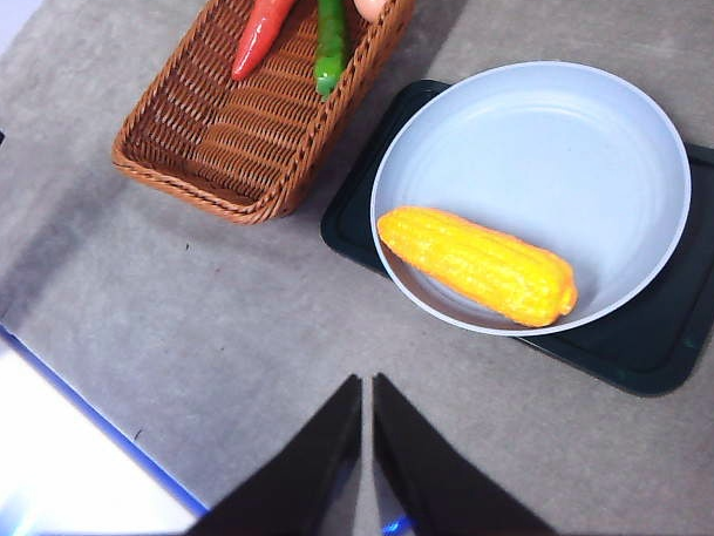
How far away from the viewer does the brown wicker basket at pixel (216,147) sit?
482 millimetres
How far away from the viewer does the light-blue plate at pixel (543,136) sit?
372 millimetres
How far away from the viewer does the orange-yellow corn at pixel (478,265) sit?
309 millimetres
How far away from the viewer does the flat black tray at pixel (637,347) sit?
305 millimetres
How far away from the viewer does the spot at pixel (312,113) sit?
453 millimetres
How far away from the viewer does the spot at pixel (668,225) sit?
304 millimetres
